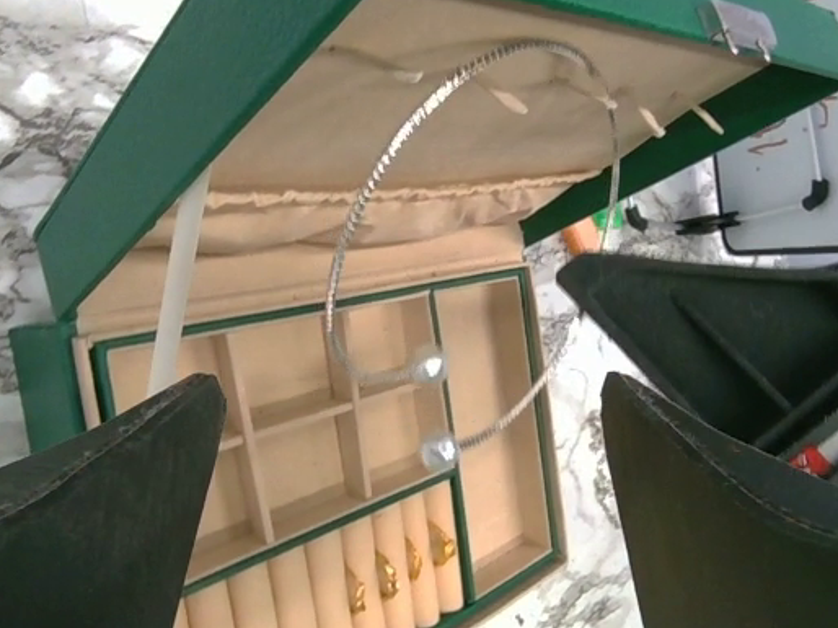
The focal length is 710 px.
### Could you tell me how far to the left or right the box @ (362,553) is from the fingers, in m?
Close to 0.026 m left.

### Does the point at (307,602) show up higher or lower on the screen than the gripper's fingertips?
In the photo, the point at (307,602) appears lower than the gripper's fingertips.

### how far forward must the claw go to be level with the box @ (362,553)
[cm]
The box @ (362,553): 2.5 cm.

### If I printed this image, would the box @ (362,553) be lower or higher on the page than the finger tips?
In the image, the box @ (362,553) appears lower than the finger tips.

